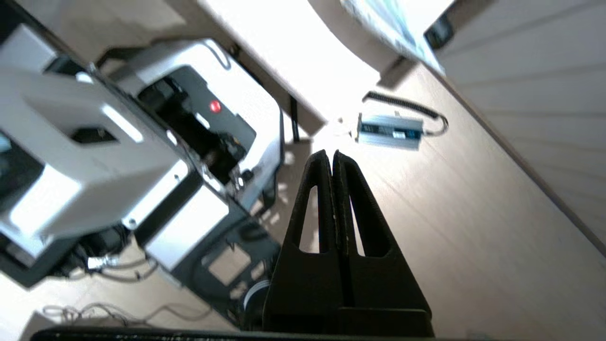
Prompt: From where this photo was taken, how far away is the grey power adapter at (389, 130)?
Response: 42.8 inches

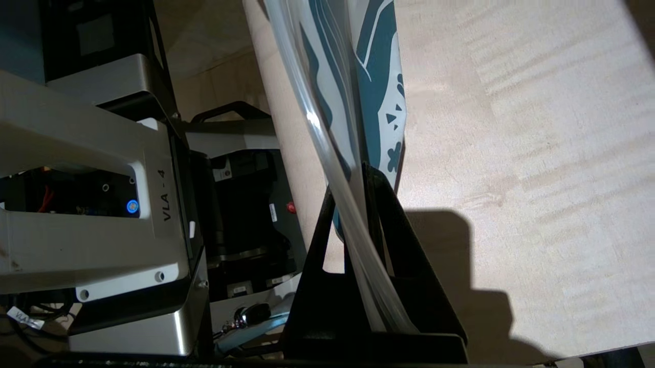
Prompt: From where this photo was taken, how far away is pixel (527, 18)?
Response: 7.4 inches

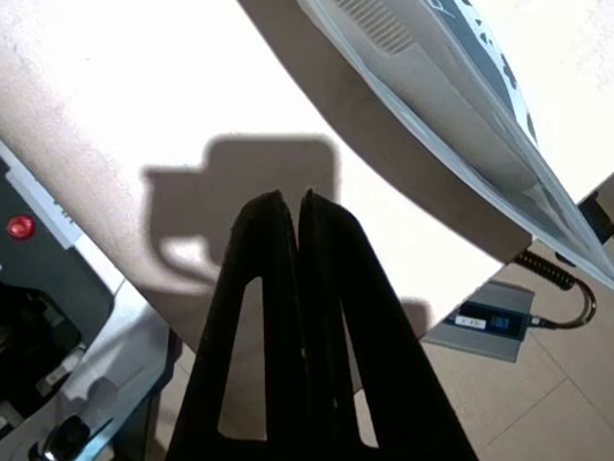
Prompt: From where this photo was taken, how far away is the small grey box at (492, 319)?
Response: 42.8 inches

